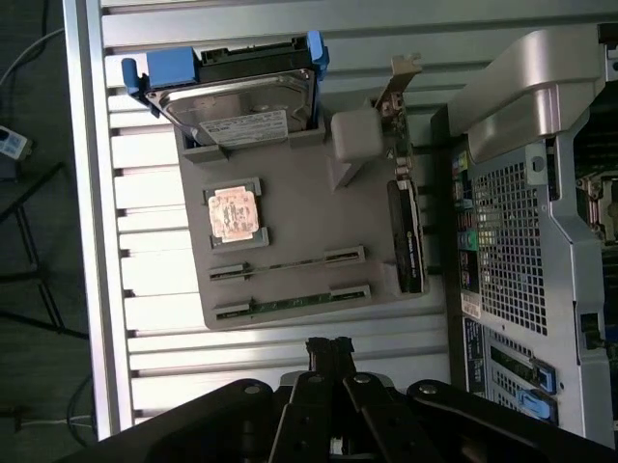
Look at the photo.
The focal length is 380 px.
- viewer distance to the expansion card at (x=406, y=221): 291 mm
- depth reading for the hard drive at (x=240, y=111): 254 mm
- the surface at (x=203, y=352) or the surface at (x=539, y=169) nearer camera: the surface at (x=539, y=169)
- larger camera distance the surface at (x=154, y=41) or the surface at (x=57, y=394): the surface at (x=57, y=394)
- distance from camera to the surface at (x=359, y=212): 360 mm
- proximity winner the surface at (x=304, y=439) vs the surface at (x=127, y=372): the surface at (x=304, y=439)
